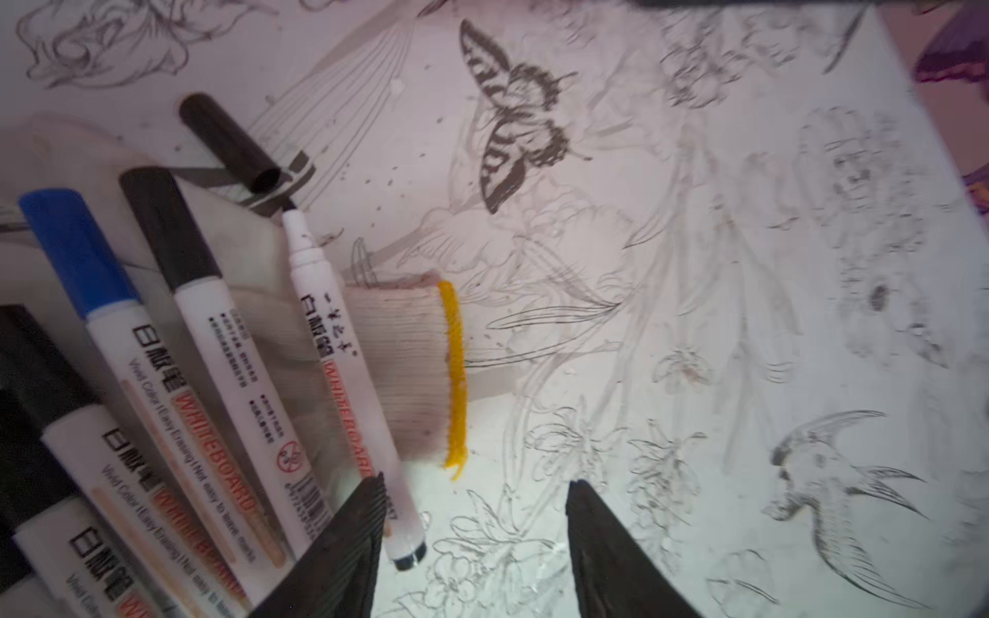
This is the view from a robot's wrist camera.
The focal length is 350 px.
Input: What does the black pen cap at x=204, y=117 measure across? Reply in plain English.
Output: 13 millimeters, roughly.
